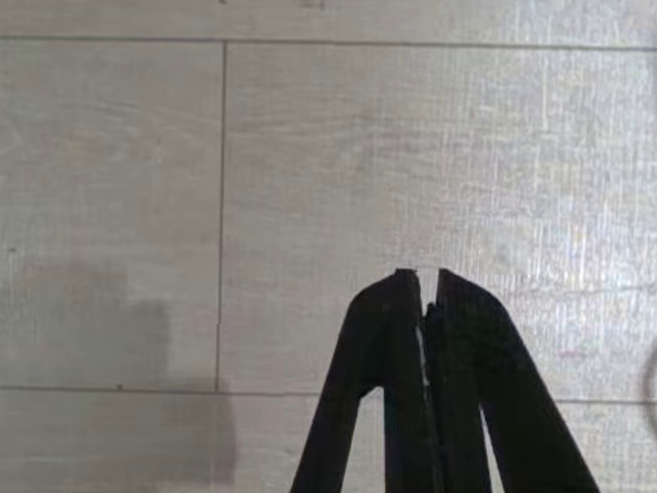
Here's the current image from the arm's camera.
From where the picture was taken, pixel (x=515, y=122) is about 563 millimeters away.
The depth of pixel (x=40, y=347) is 564 millimeters.
Pixel (x=427, y=254) is at a depth of 560 millimeters.
The vector from pixel (x=515, y=122) to pixel (x=547, y=244) has a length of 70 millimeters.
The camera sees pixel (x=547, y=244) at a depth of 559 millimeters.
Measured from the camera, pixel (x=117, y=143) is 570 millimeters away.
